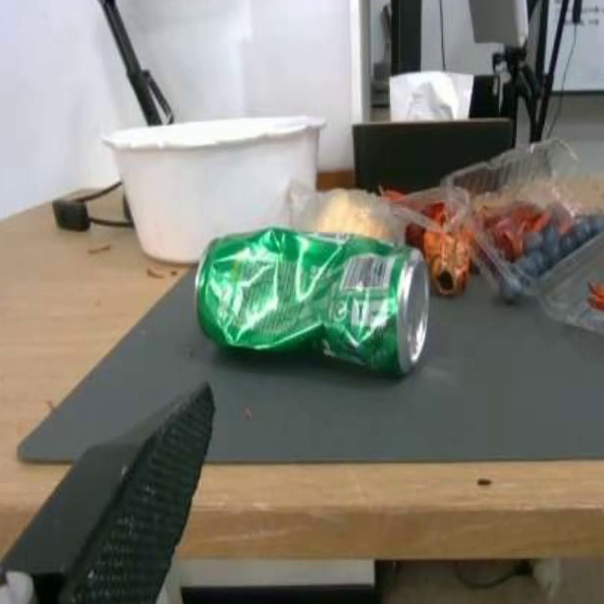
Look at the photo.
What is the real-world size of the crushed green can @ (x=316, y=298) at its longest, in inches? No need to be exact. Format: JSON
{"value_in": 6}
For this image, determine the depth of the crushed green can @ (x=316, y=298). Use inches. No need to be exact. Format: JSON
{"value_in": 11}
